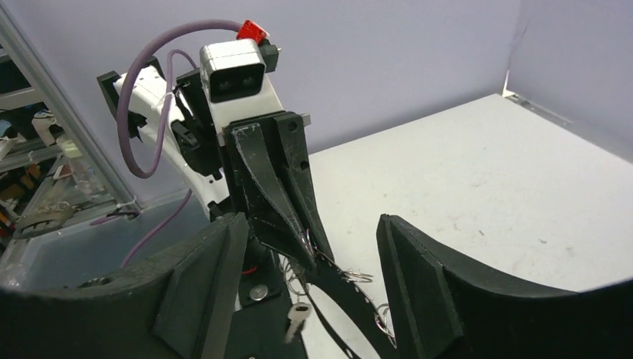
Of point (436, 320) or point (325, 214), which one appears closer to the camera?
point (436, 320)

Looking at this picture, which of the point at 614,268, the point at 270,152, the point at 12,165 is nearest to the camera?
the point at 270,152

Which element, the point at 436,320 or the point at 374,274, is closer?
the point at 436,320

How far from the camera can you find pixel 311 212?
0.818 ft

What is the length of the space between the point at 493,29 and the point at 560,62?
0.565 feet

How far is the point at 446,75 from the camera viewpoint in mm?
865

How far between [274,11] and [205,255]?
0.659 meters

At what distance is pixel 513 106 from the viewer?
869 mm

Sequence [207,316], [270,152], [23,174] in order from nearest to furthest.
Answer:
[207,316] → [270,152] → [23,174]

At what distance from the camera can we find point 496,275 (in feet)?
0.265

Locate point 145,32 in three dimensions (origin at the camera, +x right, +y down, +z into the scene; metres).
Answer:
(-0.312, -0.267, 0.606)

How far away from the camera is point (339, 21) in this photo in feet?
2.307

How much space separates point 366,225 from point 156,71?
0.443 m

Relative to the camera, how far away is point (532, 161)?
697 mm

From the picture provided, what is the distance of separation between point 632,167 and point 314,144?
661mm

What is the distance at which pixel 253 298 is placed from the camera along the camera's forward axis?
0.550 m

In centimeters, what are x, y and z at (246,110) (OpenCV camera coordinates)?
(-5.6, -5.5, 26.9)

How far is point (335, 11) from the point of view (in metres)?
0.688

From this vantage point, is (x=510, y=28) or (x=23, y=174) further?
(x=23, y=174)

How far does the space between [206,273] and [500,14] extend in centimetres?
95.8

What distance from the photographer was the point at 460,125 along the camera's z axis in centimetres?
84.1

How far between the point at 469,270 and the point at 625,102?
841 mm

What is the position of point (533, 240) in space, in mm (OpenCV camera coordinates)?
(361, 101, 551)
